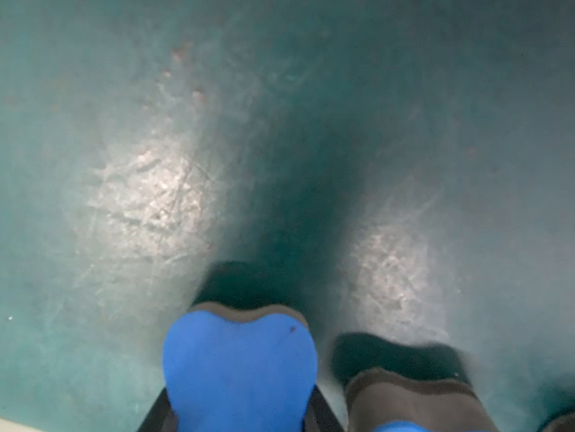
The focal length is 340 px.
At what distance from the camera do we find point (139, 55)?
7.5cm

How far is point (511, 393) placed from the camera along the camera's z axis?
11.3 cm

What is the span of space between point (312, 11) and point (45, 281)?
0.101 meters

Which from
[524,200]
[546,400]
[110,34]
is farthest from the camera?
[546,400]

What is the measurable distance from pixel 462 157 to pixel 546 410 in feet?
0.262

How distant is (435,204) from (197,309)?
6.4 cm

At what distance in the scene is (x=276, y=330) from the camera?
8.2cm

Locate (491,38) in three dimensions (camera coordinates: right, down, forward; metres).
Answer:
(0.041, -0.034, 0.081)

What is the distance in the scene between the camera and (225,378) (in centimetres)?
7.8

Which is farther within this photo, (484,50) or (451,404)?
(451,404)

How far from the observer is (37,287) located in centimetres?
9.3

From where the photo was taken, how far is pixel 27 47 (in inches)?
2.83

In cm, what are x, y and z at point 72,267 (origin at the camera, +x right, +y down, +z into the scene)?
(-6.5, 1.5, 9.2)

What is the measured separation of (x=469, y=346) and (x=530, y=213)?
0.124ft

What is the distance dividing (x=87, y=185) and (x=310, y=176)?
59mm

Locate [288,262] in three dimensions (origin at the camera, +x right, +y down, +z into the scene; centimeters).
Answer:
(-0.1, 1.2, 9.6)

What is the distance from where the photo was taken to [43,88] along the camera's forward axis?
0.075m

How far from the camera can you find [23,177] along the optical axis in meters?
0.082

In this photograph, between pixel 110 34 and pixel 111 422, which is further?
pixel 111 422

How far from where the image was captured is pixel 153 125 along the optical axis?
81 millimetres

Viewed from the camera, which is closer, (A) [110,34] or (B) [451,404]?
(A) [110,34]

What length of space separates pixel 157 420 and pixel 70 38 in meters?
0.086

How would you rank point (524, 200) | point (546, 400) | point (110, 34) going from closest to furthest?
1. point (110, 34)
2. point (524, 200)
3. point (546, 400)
